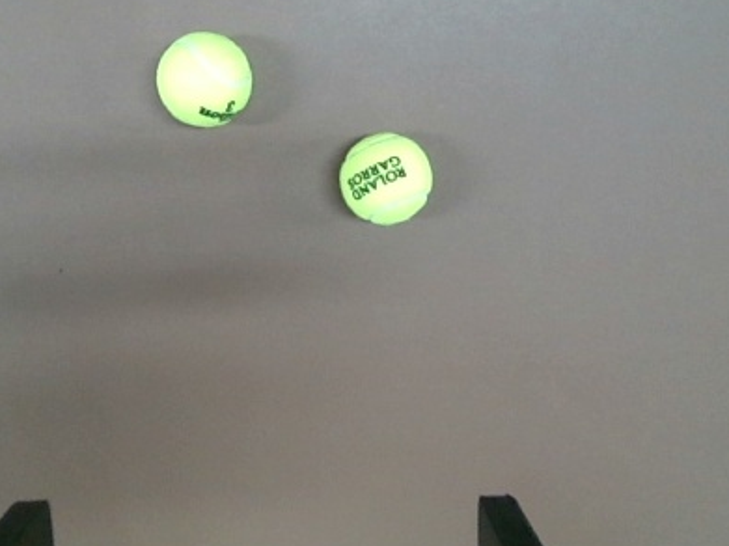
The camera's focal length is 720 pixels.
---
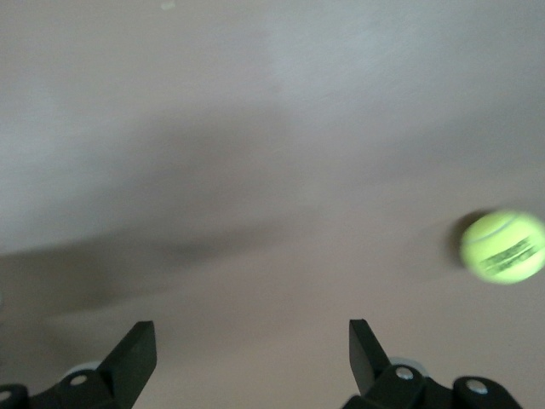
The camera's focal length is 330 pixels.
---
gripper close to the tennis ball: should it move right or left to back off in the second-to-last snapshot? right
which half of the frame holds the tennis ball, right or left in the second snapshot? right
